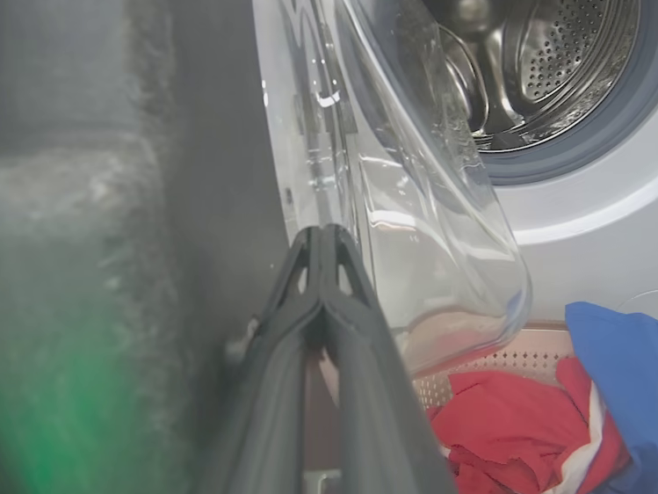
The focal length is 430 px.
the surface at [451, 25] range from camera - 76 centimeters.
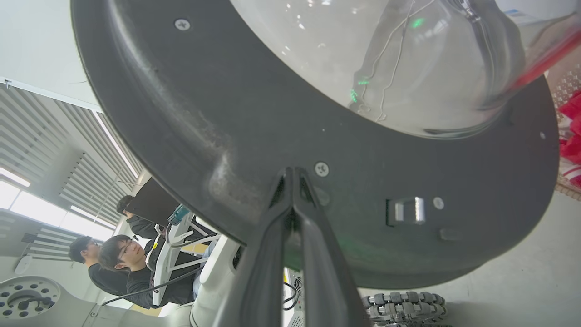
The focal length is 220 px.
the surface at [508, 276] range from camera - 42 centimeters.
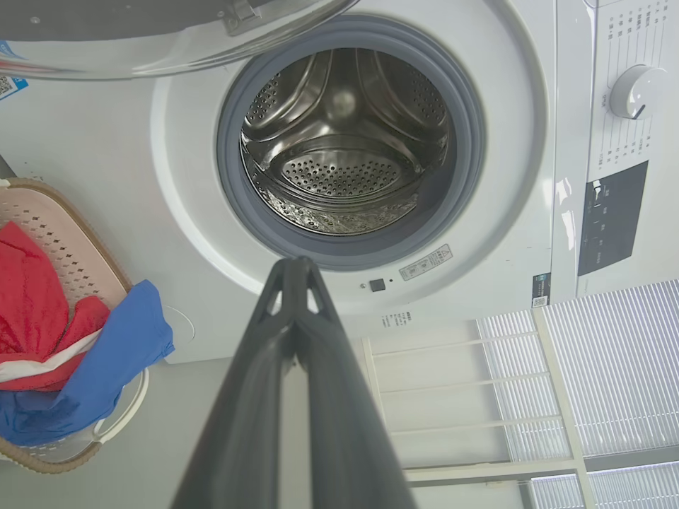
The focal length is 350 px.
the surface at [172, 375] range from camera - 74 centimeters.
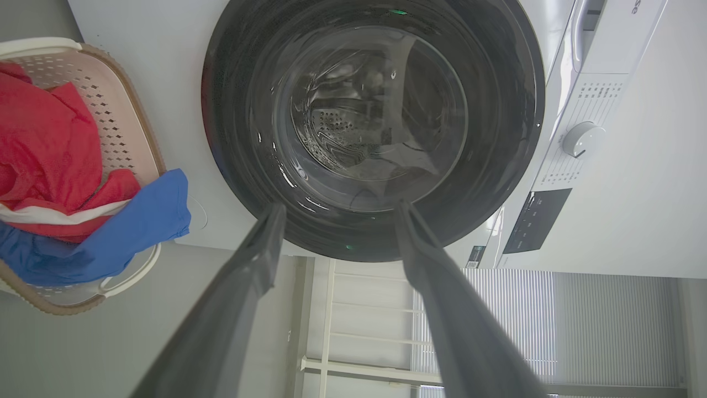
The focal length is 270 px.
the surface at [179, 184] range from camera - 44 centimeters.
